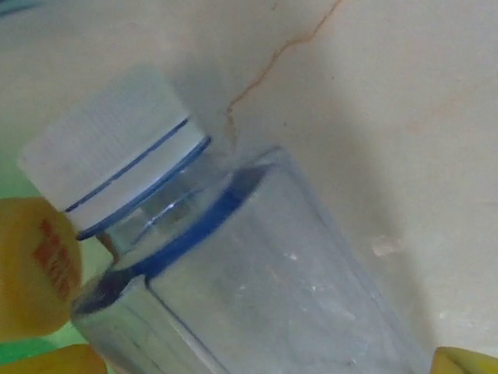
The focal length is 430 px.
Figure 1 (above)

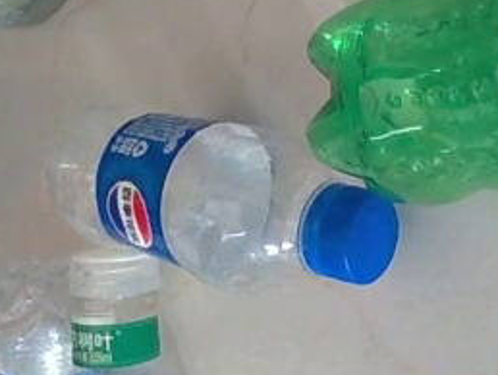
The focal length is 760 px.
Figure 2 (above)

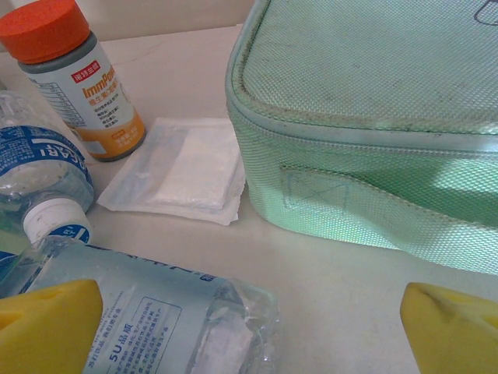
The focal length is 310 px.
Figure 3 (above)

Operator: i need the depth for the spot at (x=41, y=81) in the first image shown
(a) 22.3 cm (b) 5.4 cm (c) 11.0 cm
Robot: c
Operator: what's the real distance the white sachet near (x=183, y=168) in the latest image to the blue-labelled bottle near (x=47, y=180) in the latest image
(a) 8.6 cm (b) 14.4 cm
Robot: a
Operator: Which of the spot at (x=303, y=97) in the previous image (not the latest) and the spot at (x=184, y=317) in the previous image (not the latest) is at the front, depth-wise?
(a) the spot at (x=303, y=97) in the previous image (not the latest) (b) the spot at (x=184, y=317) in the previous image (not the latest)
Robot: a
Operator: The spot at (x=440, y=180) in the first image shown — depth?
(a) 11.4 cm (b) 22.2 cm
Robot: a
